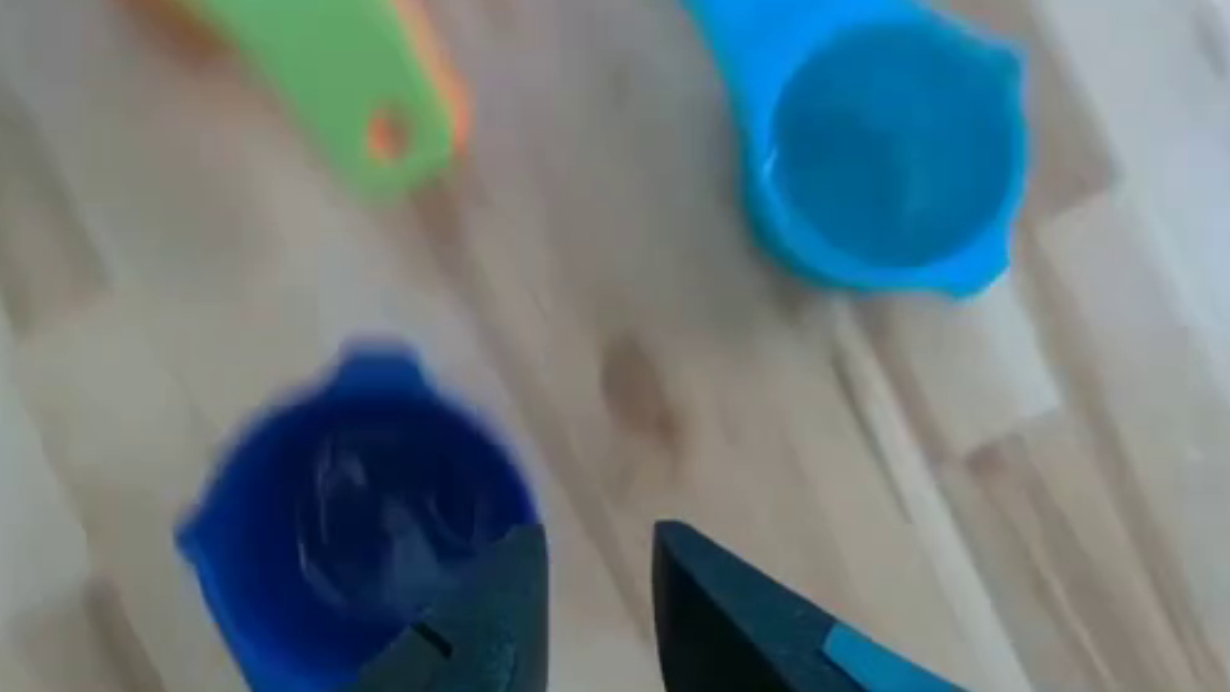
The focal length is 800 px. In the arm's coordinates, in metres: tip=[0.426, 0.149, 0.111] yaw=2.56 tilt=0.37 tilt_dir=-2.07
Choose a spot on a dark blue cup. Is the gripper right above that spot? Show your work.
Dark blue cup: pixel (364, 490)
Spot straight below the gripper: (584, 486)
Error right in the image: about -0.057 m
Error up in the image: about 0.000 m
Image right, in the arm's axes = (cos(yaw), sin(yaw)) = (cos(2.56), sin(2.56)) = (-0.836, 0.549)
Image up, in the arm's axes = (-sin(yaw), cos(yaw)) = (-0.549, -0.836)
Move = error right * image right + error up * image up = -0.057 * (-0.836, 0.549) + 0.000 * (-0.549, -0.836) = (0.048, -0.031) m
New position = tip + move = (0.426, 0.149) + (0.048, -0.031) = (0.474, 0.118) m
Distance to move = sqrt(0.048^2 + (-0.031)^2) = 0.057 m
Lined up (within 0.02 m)? 0.057 >= 0.02, so no
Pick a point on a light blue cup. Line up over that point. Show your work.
Light blue cup: pixel (875, 95)
Spot straight below the gripper: (584, 486)
Error right in the image: about 0.073 m
Error up in the image: about 0.100 m
Image right, in the arm's axes = (cos(yaw), sin(yaw)) = (cos(2.56), sin(2.56)) = (-0.836, 0.549)
Image up, in the arm's axes = (-sin(yaw), cos(yaw)) = (-0.549, -0.836)
Move = error right * image right + error up * image up = 0.073 * (-0.836, 0.549) + 0.100 * (-0.549, -0.836) = (-0.116, -0.044) m
New position = tip + move = (0.426, 0.149) + (-0.116, -0.044) = (0.310, 0.105) m
Distance to move = sqrt((-0.116)^2 + (-0.044)^2) = 0.124 m
Already lined up (within 0.02 m)? 0.124 >= 0.02, so no
